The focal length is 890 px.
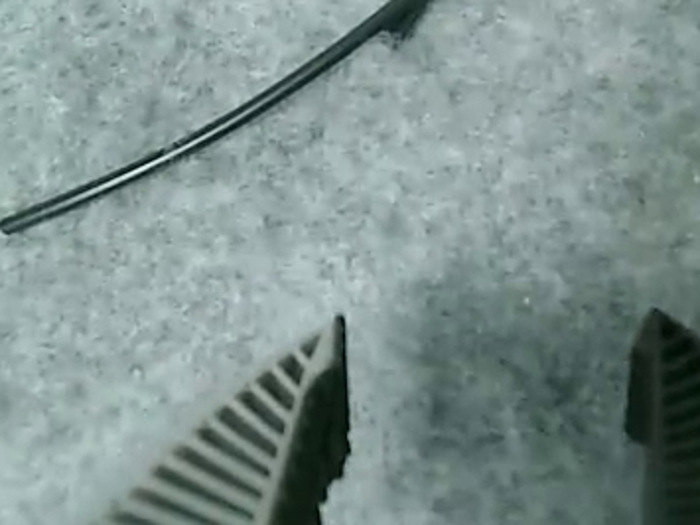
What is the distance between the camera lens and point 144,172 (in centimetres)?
14.3

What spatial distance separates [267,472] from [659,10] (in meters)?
0.09

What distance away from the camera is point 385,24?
0.14 meters

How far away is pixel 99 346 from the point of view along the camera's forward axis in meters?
0.14

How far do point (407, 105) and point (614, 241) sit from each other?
0.123 ft

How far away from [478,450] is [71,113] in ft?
0.27

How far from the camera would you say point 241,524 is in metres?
0.09

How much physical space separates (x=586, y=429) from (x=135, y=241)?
0.240 feet

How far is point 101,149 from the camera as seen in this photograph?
14.6 centimetres

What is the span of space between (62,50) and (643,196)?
0.10 metres

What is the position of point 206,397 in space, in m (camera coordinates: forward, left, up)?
(0.136, 0.021, -0.020)

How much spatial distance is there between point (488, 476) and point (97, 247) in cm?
6.9

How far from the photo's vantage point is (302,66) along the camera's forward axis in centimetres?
14.1

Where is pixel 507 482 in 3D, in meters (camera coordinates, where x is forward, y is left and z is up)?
(0.125, -0.022, -0.030)

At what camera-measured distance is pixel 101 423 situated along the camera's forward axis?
139 millimetres

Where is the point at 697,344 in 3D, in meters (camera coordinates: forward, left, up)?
(0.105, -0.041, -0.010)

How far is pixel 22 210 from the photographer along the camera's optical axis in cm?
14.7

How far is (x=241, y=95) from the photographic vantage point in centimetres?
14.2
